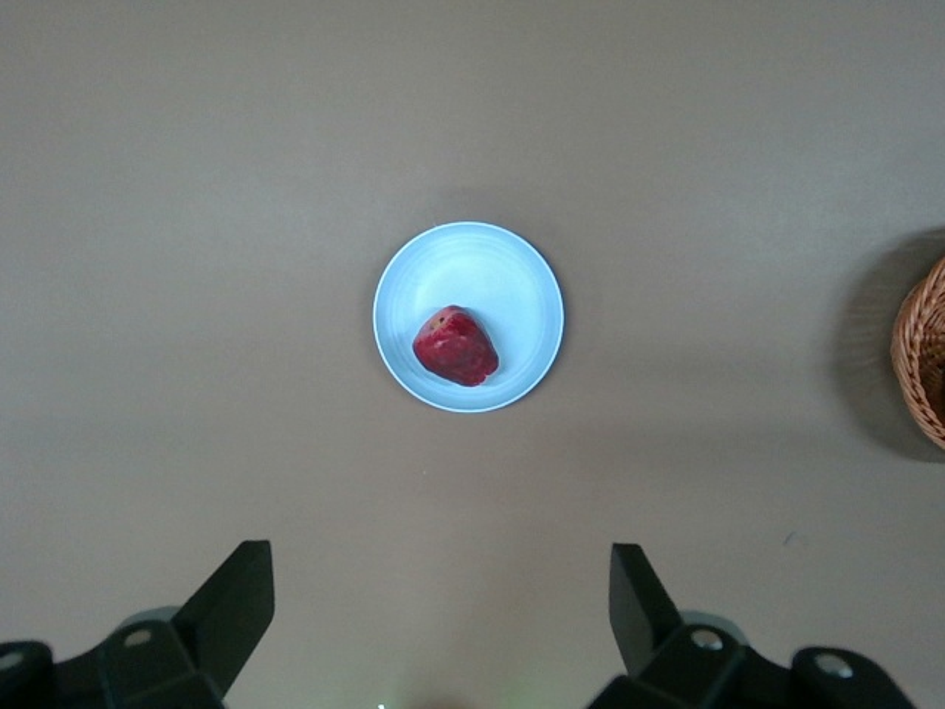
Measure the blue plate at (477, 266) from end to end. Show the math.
Actual size ~ 20.0 cm
Edge pixels: (401, 249), (535, 384)
Size in the image = sqrt((535 - 401)**2 + (384 - 249)**2) = 190 px
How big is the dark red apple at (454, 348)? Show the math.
Actual size ~ 8.2 cm
Edge pixels: (428, 319), (482, 380)
Size in the image = sqrt((482 - 428)**2 + (380 - 319)**2) = 81 px
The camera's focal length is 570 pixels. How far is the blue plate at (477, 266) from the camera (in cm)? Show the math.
Depth = focal length * actual size / size in the image = 570 * 20.0 / 190 = 60.0 cm
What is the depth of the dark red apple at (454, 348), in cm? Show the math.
Depth = focal length * actual size / size in the image = 570 * 8.2 / 81 = 57.7 cm
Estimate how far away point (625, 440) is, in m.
0.63
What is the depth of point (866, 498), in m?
0.62
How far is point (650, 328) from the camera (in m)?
0.61
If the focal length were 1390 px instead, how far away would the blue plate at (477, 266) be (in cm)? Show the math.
Depth = focal length * actual size / size in the image = 1390 * 20.0 / 190 = 146.3 cm
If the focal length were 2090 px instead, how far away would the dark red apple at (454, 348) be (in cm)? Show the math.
Depth = focal length * actual size / size in the image = 2090 * 8.2 / 81 = 211.6 cm
